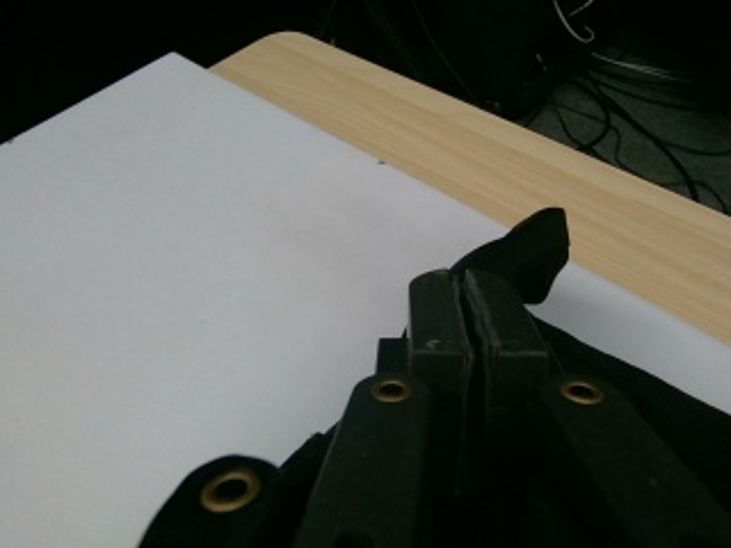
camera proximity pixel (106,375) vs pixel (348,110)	Pixel (106,375).
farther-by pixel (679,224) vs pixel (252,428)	0.06 m.
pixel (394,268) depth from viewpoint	0.24 m.
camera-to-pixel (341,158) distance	0.29 m.
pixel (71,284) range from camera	0.25 m.
